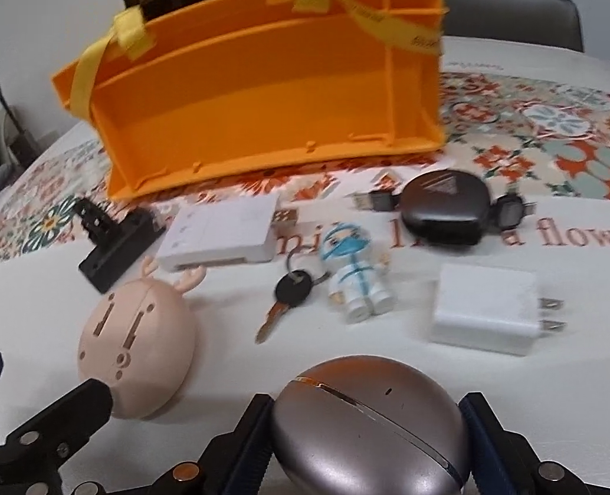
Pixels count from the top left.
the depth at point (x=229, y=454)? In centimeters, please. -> 7.7 centimeters
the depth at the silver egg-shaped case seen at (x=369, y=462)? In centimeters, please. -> 7.8 centimeters
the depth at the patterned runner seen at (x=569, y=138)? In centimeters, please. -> 26.8 centimeters
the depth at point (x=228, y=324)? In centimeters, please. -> 18.6 centimeters
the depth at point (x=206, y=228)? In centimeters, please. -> 22.5 centimeters
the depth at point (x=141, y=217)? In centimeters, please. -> 24.7 centimeters
